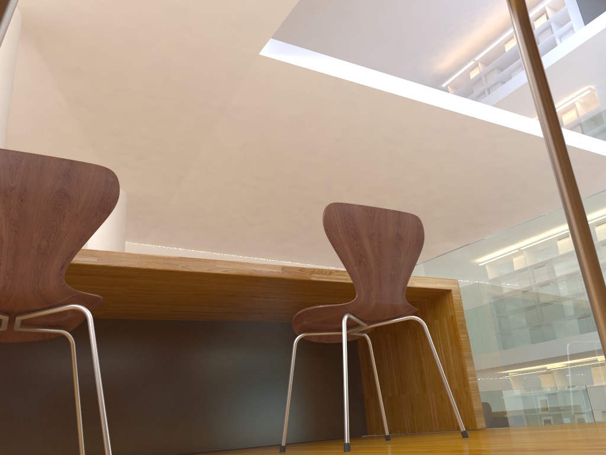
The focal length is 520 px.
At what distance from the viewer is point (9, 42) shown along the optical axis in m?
3.69

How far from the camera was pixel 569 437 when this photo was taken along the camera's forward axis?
1109mm

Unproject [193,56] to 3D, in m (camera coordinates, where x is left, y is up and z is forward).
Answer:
(0.95, 1.47, 4.53)

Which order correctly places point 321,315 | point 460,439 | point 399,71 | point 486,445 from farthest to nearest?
point 399,71
point 321,315
point 460,439
point 486,445

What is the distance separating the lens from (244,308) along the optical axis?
7.39 ft

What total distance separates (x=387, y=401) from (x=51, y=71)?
388cm

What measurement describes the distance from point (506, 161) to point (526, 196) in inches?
45.5

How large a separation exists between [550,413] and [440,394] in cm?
44

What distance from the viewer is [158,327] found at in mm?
2297

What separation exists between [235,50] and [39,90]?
1819 millimetres

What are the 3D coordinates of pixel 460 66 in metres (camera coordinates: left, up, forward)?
(-3.47, 3.54, 11.56)

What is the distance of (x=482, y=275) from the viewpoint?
2.25 m

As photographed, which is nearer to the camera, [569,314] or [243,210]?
[569,314]

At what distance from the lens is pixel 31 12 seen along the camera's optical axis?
389 centimetres

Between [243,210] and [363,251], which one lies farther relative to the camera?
[243,210]

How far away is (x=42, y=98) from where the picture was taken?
4798mm

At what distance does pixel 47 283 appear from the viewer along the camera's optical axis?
3.75 ft

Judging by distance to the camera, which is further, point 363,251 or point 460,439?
point 363,251

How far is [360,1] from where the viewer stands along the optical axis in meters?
9.13

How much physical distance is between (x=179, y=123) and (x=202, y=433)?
3808 mm

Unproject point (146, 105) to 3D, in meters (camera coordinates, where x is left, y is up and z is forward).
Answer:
(1.51, 1.18, 5.06)

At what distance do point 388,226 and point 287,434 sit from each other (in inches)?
50.1

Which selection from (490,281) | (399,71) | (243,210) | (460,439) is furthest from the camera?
(399,71)
